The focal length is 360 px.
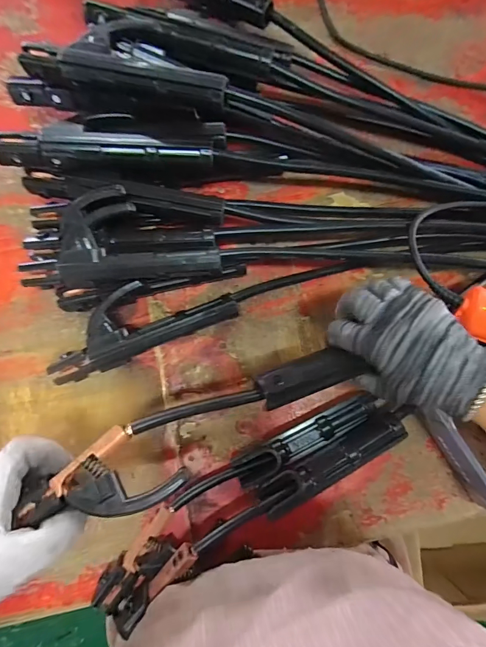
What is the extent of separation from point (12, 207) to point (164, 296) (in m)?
0.202

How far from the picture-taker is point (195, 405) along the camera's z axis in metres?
0.279

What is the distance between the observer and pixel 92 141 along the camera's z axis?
33.6cm

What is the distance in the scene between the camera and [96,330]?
356 mm

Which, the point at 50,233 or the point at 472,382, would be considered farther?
the point at 50,233

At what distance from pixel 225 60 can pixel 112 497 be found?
427 millimetres

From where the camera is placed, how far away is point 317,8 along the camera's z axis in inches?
18.30

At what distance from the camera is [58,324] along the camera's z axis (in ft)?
1.264

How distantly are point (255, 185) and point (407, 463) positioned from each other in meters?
0.353

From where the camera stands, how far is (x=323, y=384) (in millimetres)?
294

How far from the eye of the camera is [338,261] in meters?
0.412

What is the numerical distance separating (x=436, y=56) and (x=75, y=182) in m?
0.480

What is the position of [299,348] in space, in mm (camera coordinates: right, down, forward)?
(63, 28, 398)

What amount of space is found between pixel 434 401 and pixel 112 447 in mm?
244

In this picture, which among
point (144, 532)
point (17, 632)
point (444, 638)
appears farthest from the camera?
point (17, 632)

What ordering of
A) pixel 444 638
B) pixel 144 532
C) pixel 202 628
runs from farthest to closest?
pixel 144 532
pixel 202 628
pixel 444 638

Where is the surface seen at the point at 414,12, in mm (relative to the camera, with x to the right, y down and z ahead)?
(228, -415, 474)

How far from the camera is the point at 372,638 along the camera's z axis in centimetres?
19.1

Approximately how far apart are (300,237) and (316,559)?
31.3 centimetres

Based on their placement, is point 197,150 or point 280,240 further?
point 280,240

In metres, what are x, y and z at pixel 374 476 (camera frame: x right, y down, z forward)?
(0.137, 0.159, 0.369)

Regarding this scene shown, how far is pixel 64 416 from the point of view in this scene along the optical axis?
0.368 metres

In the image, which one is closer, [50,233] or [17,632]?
[50,233]
